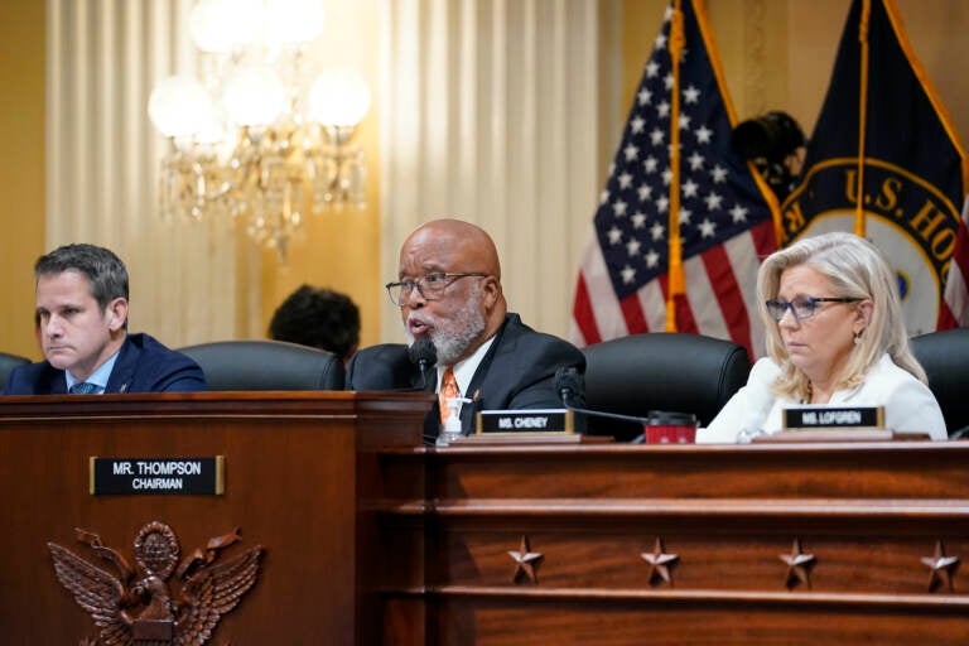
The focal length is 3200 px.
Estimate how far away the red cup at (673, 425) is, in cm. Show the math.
Opposite edges: (644, 427), (697, 429)
Real size across the view ≈ 8.7 cm
Size in the image = √((697 − 644)² + (429 − 427)²) = 53 px
Depth = focal length × real size ÷ size in the image = 3200 × 8.7 ÷ 53 = 525.3 cm
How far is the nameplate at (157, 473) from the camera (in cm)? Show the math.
Opposite edges: (88, 475), (225, 475)
Real size across the view ≈ 22.9 cm
Size in the image = 225 − 88 = 137 px
Depth = focal length × real size ÷ size in the image = 3200 × 22.9 ÷ 137 = 534.9 cm
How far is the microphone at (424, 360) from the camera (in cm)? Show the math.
Opposite edges: (415, 340), (429, 387)
Real size across the view ≈ 9.8 cm
Size in the image = √((429 − 415)² + (387 − 340)²) = 49 px
Depth = focal length × real size ÷ size in the image = 3200 × 9.8 ÷ 49 = 640.0 cm
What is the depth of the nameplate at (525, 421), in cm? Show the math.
Opposite edges: (476, 421), (575, 420)
Real size across the view ≈ 16.3 cm
Size in the image = √((575 − 476)² + (421 − 420)²) = 99 px
Depth = focal length × real size ÷ size in the image = 3200 × 16.3 ÷ 99 = 526.9 cm
